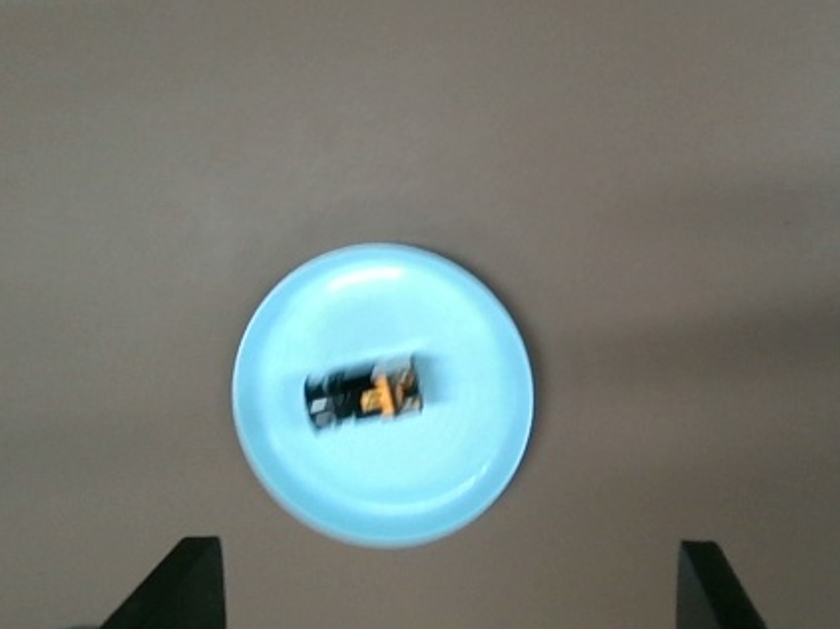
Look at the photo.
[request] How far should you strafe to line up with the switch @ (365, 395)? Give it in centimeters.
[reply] 6.9 cm left
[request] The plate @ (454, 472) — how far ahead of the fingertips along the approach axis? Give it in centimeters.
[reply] 31.1 cm
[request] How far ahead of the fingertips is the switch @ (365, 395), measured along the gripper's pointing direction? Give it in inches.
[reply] 11.2 in
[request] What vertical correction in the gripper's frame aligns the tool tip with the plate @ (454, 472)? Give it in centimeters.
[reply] 7.8 cm down
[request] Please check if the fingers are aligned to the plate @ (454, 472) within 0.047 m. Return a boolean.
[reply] False
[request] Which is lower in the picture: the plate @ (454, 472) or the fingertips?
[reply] The fingertips
